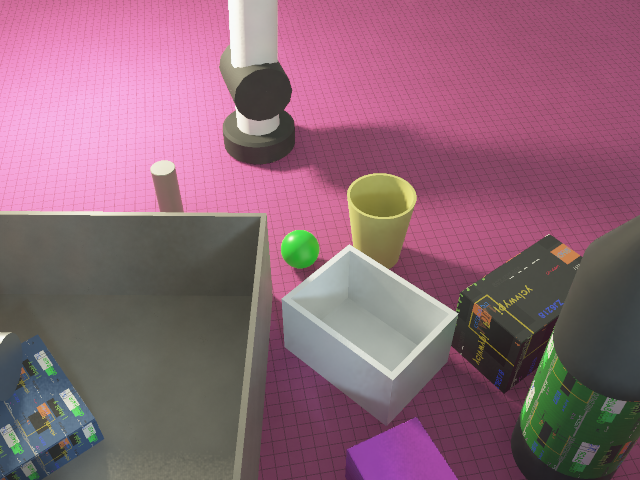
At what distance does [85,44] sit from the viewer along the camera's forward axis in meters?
1.11

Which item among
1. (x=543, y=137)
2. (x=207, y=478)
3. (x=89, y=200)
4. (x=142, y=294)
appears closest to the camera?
(x=207, y=478)

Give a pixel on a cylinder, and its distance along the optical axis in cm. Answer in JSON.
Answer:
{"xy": [166, 186], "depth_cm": 76.5}

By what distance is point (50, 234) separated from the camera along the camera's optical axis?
662 millimetres

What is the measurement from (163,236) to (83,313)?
0.13m

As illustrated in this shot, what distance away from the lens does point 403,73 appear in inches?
41.17

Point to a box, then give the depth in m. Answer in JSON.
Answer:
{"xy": [515, 312], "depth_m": 0.608}

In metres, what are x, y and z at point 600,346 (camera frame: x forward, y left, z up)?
(0.439, -0.182, -0.069)

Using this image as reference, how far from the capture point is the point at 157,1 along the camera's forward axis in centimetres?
121.7

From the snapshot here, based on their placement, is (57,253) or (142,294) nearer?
(57,253)

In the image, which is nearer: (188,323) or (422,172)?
(188,323)

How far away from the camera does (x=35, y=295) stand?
0.72 m

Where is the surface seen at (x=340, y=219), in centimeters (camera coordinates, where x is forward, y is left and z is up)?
(81.4, -2.5, 2.5)

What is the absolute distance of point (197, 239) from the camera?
0.67m

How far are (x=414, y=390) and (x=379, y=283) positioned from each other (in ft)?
0.35

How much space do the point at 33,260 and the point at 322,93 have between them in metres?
0.50

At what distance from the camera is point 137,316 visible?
705 mm

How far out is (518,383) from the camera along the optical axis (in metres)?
0.65

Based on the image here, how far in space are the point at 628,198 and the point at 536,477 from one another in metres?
0.42
